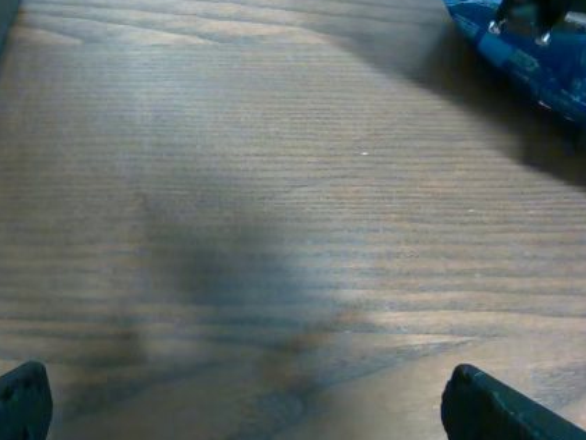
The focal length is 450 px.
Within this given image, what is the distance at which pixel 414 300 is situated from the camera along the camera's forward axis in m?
0.202

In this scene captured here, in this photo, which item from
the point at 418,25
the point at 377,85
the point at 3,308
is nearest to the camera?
the point at 3,308

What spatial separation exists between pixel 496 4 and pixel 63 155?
24.1 cm

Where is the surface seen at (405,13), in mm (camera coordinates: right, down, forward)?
(71, -132, 300)

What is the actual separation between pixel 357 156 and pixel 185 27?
129mm

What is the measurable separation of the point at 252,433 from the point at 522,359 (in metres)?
0.117

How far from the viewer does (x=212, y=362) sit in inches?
6.85

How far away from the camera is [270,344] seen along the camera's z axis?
7.15 inches

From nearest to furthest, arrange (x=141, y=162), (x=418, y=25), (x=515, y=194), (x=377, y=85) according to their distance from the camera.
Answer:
(x=141, y=162), (x=515, y=194), (x=377, y=85), (x=418, y=25)

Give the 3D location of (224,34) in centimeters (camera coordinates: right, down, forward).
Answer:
(-4.1, -11.0, 26.5)

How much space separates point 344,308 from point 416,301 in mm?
33

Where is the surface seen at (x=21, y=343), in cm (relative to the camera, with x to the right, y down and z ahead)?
(-10.5, 4.8, 16.4)

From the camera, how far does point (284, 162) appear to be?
227 millimetres

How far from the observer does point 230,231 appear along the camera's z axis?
203 mm

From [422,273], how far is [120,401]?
13.8cm

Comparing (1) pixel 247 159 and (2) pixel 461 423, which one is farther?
(1) pixel 247 159

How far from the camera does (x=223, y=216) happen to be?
0.206m

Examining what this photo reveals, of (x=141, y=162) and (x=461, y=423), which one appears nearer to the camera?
(x=461, y=423)

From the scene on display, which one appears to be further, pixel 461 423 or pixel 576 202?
pixel 576 202

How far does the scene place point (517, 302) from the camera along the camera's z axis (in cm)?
21.0

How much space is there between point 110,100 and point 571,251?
0.240 meters

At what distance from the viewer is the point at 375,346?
189 millimetres

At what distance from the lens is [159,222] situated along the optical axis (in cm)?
19.9
